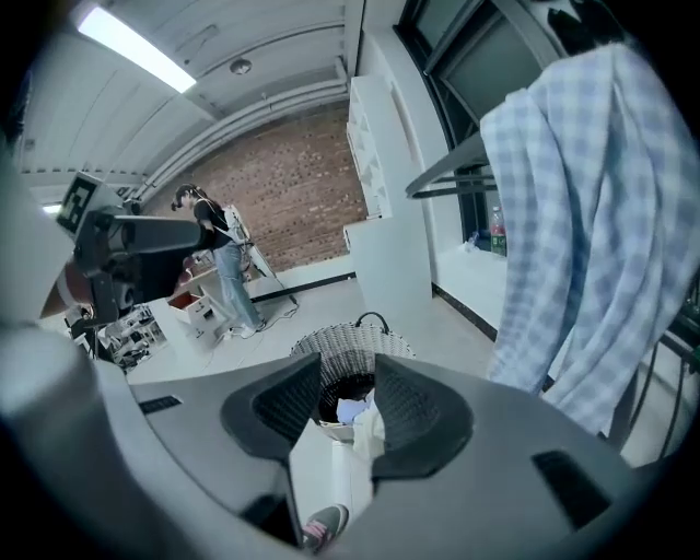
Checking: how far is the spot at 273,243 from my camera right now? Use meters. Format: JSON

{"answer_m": 2.28}

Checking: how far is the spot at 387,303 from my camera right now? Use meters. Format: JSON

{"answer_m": 1.35}

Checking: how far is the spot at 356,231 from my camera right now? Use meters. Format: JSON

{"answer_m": 1.16}

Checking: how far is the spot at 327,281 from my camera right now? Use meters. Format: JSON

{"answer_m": 2.46}

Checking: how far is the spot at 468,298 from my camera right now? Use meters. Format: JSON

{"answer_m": 0.94}

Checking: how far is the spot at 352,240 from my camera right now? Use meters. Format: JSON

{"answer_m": 1.18}

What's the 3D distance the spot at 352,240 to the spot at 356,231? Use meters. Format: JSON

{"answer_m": 0.07}

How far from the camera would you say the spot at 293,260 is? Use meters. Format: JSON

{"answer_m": 2.37}

